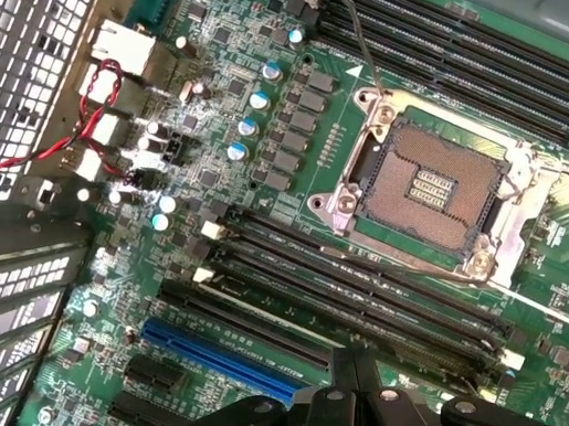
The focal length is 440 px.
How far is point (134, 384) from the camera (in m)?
0.216
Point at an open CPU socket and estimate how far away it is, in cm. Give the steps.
Location: (431, 190)
Endpoints: (350, 153), (521, 228)
Apparent span = sqrt((521 - 350)^2 + (228 - 153)^2) = 187 px
Actual span: about 8.6 cm
Depth = focal length * actual span / apparent span = 440 * 8.6 / 187 = 20.2 cm
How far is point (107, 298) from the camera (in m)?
0.216
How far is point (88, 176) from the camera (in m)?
0.198
